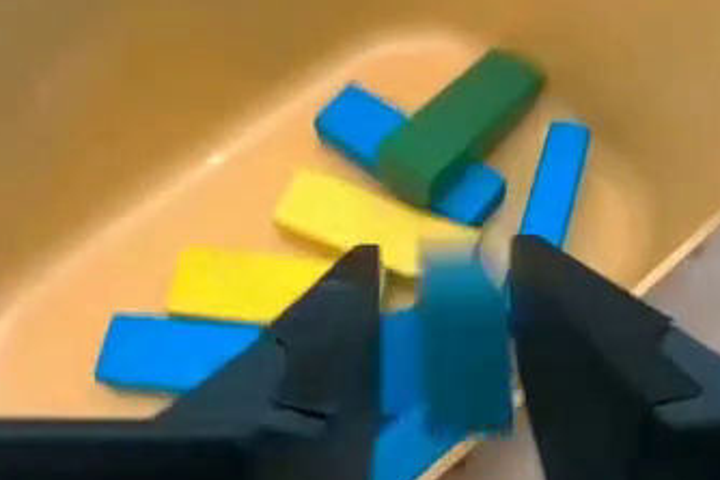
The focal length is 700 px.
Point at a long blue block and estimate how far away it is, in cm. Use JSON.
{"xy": [354, 123], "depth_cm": 27.2}
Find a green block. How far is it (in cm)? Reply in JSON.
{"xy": [455, 128], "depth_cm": 25.5}
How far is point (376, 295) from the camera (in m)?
0.09
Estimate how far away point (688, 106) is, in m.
0.21
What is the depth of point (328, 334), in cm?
7.4
